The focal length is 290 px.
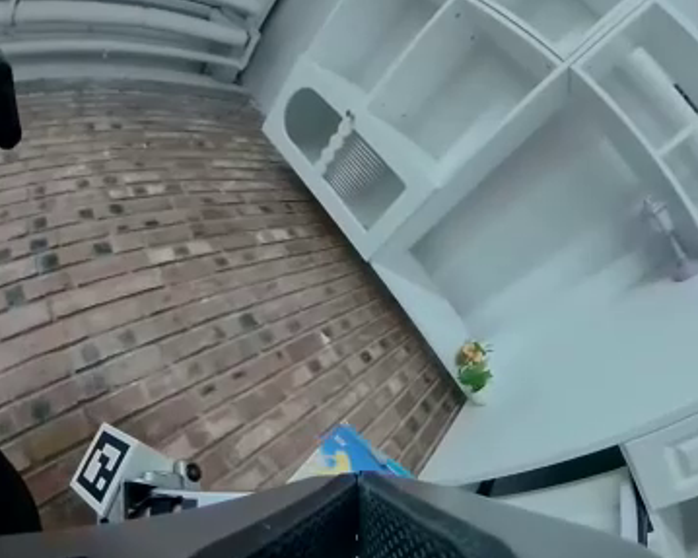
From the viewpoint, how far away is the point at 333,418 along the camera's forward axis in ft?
2.086

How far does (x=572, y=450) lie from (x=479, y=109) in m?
0.924

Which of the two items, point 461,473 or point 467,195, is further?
point 467,195

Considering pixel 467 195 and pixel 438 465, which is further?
pixel 467 195

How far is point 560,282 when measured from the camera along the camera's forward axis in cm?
82.5

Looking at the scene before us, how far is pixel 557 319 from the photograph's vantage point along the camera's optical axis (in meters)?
0.775

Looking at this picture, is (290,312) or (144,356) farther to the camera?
(290,312)

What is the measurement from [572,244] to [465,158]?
46.4 cm

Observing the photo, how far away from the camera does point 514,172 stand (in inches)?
33.69

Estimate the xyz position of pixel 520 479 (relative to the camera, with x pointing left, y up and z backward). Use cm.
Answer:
(-41.2, -46.4, -53.6)

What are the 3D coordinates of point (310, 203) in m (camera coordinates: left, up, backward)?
(0.151, 0.298, -1.153)

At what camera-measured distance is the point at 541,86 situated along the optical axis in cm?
52.2

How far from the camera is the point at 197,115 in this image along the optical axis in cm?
111.7

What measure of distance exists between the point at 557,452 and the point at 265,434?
521 millimetres

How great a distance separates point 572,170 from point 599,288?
364mm

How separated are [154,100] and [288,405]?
129.6 cm

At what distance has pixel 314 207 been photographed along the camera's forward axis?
1.152 metres

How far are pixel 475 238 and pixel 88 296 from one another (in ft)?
3.548

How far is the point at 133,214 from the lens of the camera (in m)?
0.665

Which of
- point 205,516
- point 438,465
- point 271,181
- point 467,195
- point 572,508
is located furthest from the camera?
point 271,181

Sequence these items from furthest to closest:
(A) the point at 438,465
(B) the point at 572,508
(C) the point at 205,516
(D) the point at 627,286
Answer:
(D) the point at 627,286 → (A) the point at 438,465 → (B) the point at 572,508 → (C) the point at 205,516

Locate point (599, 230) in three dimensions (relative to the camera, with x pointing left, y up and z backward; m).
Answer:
(-0.750, 0.174, -0.733)

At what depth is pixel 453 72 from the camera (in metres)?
0.836
